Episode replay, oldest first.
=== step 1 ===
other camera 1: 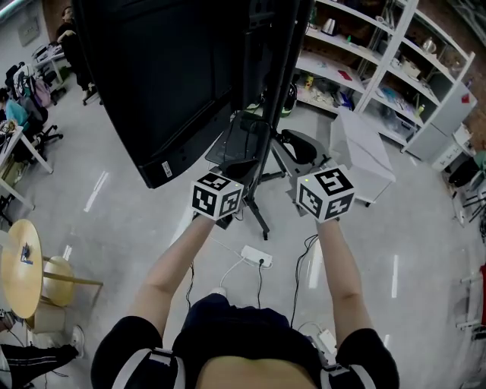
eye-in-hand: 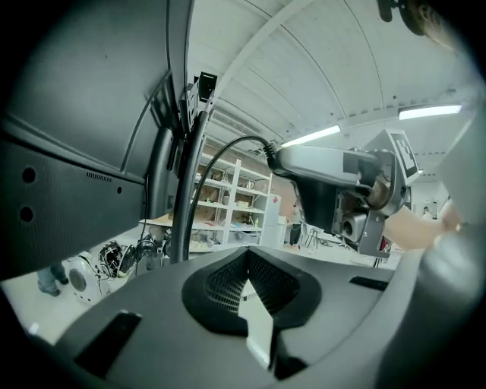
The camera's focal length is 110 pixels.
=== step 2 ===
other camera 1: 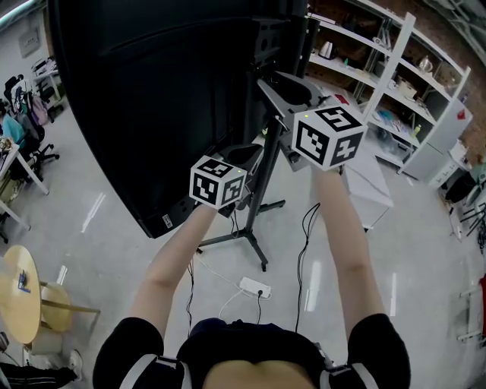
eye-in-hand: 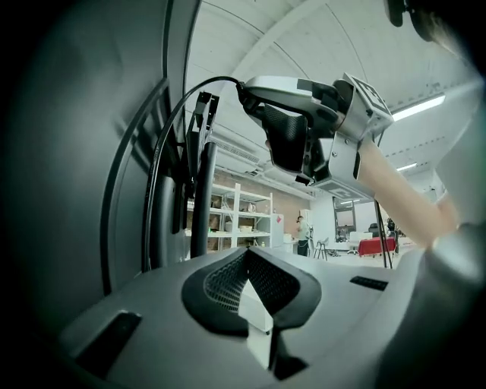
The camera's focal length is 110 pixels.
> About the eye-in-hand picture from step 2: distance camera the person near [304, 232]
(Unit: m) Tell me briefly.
3.25 m or so.
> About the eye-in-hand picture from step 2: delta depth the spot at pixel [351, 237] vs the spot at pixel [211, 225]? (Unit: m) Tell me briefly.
Close to 1.44 m.
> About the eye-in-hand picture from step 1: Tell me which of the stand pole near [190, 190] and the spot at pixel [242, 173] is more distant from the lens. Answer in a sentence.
The spot at pixel [242, 173] lies farther out.
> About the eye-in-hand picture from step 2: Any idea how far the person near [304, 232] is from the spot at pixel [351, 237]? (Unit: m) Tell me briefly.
3.04 m
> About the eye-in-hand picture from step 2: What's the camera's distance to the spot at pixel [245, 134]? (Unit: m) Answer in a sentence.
That's 2.20 m.
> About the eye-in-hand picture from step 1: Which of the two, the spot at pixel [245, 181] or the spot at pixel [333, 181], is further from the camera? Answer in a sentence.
The spot at pixel [245, 181], it's more distant.
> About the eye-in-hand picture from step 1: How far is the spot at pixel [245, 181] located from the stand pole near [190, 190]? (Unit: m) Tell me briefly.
About 2.86 m.
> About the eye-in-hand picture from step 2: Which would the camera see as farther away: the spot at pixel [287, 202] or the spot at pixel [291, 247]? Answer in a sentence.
The spot at pixel [287, 202] is further away.
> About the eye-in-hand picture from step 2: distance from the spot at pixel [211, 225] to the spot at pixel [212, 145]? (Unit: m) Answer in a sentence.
I'd say 2.38 m.
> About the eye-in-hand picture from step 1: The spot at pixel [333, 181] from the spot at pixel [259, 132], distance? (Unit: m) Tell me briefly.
Straight line: 3.05 m.
